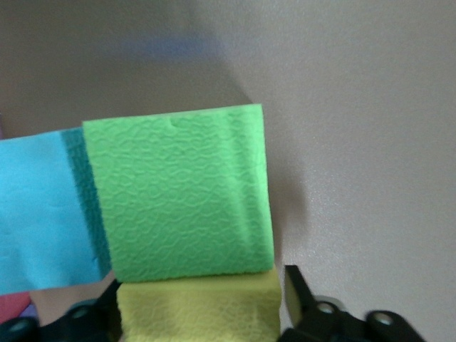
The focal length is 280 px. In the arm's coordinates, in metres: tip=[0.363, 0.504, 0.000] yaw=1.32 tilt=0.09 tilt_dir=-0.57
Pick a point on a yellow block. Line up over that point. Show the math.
Yellow block: pixel (221, 308)
Spot straight below the gripper: (211, 270)
Error right in the picture ≈ 0.009 m
Error up in the picture ≈ 0.023 m (measured parallel to the ground, though from here the point appears below the landing spot)
Picture right, in the arm's axes = (cos(yaw), sin(yaw)) = (cos(1.32), sin(1.32)) = (0.248, 0.969)
Picture up, in the arm's axes = (-sin(yaw), cos(yaw)) = (-0.969, 0.248)
Move = error right * picture right + error up * picture up = 0.009 * (0.248, 0.969) + 0.023 * (-0.969, 0.248) = (-0.020, 0.014) m
New position = tip + move = (0.363, 0.504) + (-0.020, 0.014) = (0.343, 0.518) m
Length of the move = sqrt((-0.020)^2 + 0.014^2) = 0.024 m
Lined up before moving (within 0.02 m)? 0.024 >= 0.02, so no
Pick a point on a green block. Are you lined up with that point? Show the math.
Green block: pixel (181, 177)
Spot straight below the gripper: (211, 270)
Error right in the picture ≈ -0.004 m
Error up in the picture ≈ 0.071 m
Picture right, in the arm's axes = (cos(yaw), sin(yaw)) = (cos(1.32), sin(1.32)) = (0.248, 0.969)
Picture up, in the arm's axes = (-sin(yaw), cos(yaw)) = (-0.969, 0.248)
Move = error right * picture right + error up * picture up = -0.004 * (0.248, 0.969) + 0.071 * (-0.969, 0.248) = (-0.070, 0.014) m
New position = tip + move = (0.363, 0.504) + (-0.070, 0.014) = (0.293, 0.518) m
Length of the move = sqrt((-0.070)^2 + 0.014^2) = 0.071 m
Lined up (within 0.02 m)? 0.071 >= 0.02, so no
